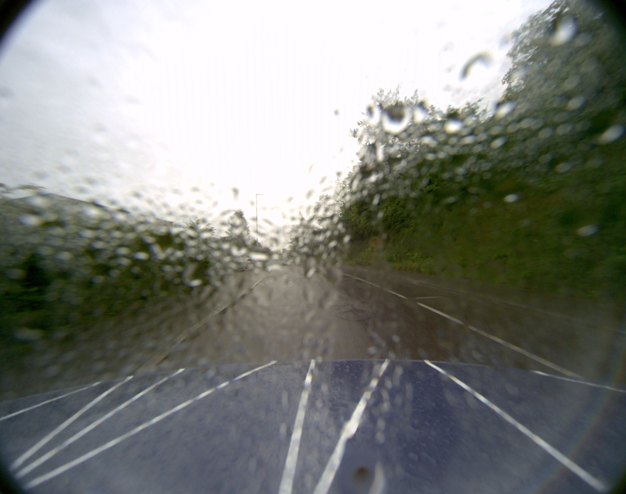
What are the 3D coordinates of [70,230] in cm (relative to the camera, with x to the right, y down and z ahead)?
(-399, -30, 360)

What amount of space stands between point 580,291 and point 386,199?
16135 mm

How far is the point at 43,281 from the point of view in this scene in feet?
11.2

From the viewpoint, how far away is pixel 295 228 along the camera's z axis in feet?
185

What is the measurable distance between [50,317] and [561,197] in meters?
12.0

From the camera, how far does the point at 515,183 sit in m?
8.14

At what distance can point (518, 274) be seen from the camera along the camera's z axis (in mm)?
6407

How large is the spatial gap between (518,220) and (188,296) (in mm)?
11959

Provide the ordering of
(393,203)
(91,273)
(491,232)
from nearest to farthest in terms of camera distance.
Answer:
(91,273)
(491,232)
(393,203)

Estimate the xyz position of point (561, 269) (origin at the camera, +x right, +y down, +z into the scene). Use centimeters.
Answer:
(612, 49, 544)

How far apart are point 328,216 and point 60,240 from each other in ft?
139

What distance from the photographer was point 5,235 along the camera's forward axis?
3.09 metres

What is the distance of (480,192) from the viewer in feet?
34.8

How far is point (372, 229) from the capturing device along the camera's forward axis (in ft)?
69.0

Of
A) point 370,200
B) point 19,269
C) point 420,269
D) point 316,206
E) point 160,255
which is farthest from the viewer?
point 316,206

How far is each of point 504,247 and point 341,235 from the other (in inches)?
839

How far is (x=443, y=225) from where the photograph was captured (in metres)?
11.9

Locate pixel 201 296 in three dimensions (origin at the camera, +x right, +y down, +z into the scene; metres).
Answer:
(-4.00, 1.67, 7.83)

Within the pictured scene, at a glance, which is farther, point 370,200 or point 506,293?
point 370,200

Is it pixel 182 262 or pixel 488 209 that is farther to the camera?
pixel 488 209

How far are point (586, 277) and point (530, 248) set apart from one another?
2.09 meters

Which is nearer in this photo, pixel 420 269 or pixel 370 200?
pixel 420 269

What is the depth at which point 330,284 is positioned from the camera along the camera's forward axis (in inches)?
408
